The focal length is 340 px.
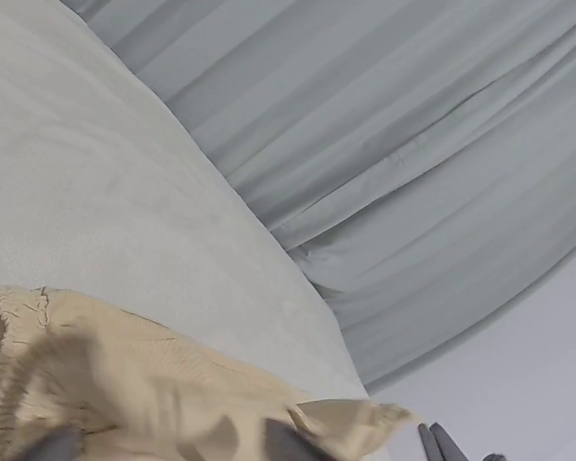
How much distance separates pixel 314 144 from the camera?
123.4cm

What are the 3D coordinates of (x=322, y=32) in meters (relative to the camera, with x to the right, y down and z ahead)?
(0.140, -0.606, 1.009)

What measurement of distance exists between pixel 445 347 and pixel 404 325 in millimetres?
457

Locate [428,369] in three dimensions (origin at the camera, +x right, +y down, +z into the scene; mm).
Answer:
(906, 815, 2035)

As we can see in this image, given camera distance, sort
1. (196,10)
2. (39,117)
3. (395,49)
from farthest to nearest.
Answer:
1. (395,49)
2. (196,10)
3. (39,117)

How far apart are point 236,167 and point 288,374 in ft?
2.682

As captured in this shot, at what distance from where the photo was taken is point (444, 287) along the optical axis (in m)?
1.778

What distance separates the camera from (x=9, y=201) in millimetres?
171

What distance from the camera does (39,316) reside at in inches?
5.10

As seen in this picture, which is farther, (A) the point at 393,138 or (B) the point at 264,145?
(A) the point at 393,138

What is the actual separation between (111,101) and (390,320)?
170.0 centimetres

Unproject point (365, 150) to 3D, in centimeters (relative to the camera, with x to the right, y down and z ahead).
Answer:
(29.8, -29.5, 130.8)

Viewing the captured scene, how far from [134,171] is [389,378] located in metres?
2.095

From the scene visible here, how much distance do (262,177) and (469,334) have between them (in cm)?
166.4

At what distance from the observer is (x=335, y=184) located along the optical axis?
52.54 inches

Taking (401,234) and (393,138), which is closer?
(393,138)

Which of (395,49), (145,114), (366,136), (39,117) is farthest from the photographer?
(366,136)

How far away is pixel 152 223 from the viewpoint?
0.363 metres

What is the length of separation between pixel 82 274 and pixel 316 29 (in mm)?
1055

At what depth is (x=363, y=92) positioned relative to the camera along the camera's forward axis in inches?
45.60

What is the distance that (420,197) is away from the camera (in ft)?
4.705

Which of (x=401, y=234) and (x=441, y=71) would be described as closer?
(x=441, y=71)

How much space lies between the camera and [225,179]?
1.144 metres
